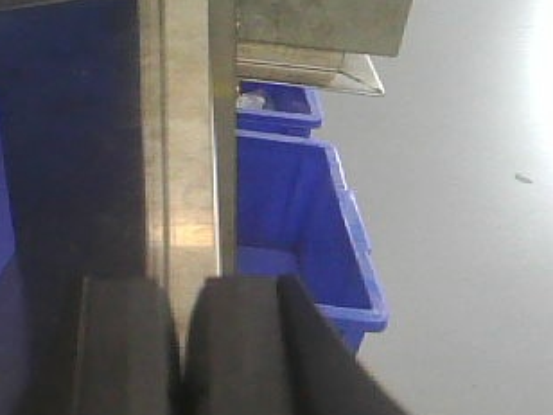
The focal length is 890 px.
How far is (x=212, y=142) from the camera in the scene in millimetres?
392

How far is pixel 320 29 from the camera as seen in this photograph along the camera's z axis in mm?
602

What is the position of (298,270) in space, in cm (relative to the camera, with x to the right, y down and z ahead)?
(3.1, 8.9, 129.5)

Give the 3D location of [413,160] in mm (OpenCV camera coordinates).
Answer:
(263, -92, 1749)

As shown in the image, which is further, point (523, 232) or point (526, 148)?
point (526, 148)

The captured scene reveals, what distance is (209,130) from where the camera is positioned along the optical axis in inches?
15.83

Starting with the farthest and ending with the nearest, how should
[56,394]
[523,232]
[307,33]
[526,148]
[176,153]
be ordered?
[526,148] → [523,232] → [307,33] → [176,153] → [56,394]

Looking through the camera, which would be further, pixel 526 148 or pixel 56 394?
pixel 526 148

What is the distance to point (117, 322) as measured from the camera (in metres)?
0.102

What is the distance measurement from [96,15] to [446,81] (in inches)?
62.86

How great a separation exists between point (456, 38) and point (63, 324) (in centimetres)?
219.6

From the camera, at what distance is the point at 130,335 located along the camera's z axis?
10.0 cm

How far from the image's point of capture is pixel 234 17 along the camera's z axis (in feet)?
1.784

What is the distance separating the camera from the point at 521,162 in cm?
175.3

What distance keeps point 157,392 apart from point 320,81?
57.7 cm

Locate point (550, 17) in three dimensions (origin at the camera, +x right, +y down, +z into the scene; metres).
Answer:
(0.695, -0.488, 2.308)

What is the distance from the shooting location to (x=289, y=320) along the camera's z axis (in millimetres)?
107

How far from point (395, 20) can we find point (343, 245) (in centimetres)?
51.4

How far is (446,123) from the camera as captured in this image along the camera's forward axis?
73.43 inches

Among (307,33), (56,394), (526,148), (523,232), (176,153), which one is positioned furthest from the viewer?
(526,148)

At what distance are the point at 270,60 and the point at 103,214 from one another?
1.019 ft
